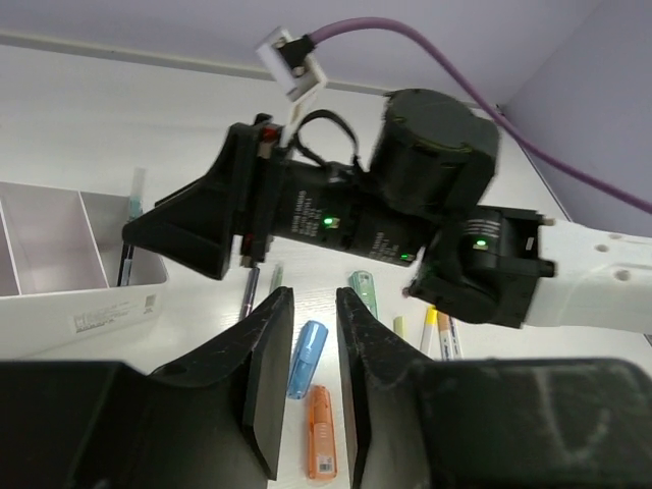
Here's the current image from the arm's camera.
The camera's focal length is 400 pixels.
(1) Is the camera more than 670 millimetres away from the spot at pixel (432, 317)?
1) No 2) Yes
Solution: 1
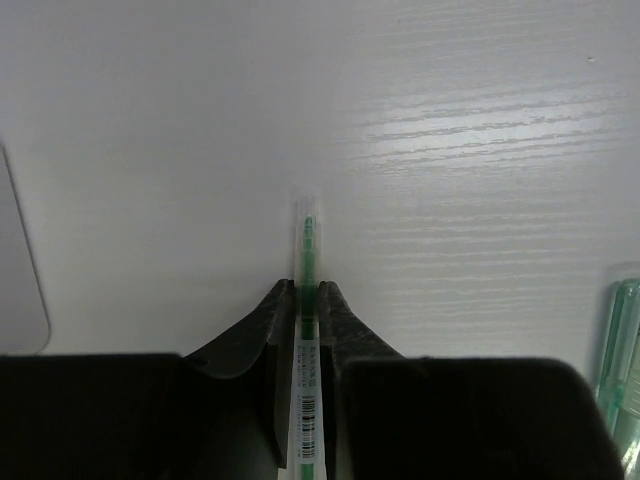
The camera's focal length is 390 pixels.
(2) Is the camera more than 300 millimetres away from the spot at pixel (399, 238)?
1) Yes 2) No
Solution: 2
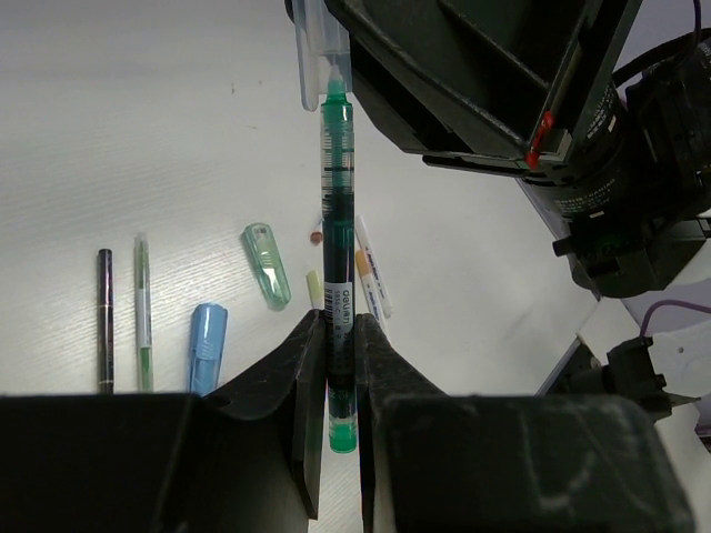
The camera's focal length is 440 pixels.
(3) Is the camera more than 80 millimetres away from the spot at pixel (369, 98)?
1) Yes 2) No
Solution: 1
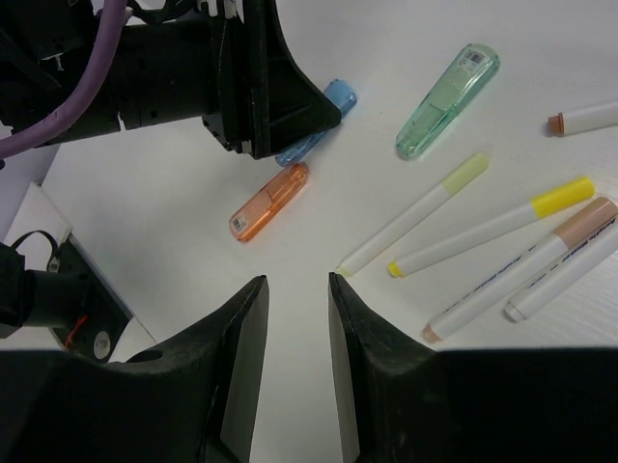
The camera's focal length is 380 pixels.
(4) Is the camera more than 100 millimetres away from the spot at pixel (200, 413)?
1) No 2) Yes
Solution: 1
